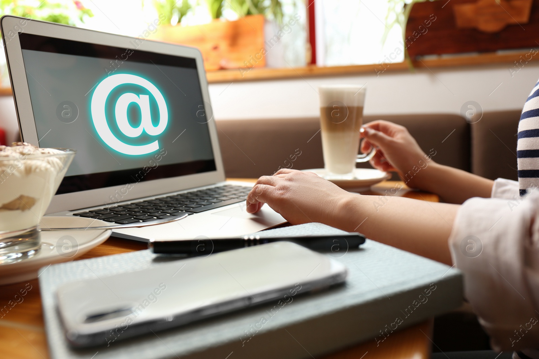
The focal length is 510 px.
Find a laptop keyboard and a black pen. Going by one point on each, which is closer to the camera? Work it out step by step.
Laptop keyboard: pixel (170, 205), depth ≈ 54.1 cm
Black pen: pixel (256, 240), depth ≈ 36.3 cm
Depths: 36.3 < 54.1
Answer: black pen
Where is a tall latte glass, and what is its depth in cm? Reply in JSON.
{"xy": [342, 129], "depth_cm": 68.0}
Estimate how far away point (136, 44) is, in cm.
61.2
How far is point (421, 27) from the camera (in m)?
1.00
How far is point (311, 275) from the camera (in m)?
0.31
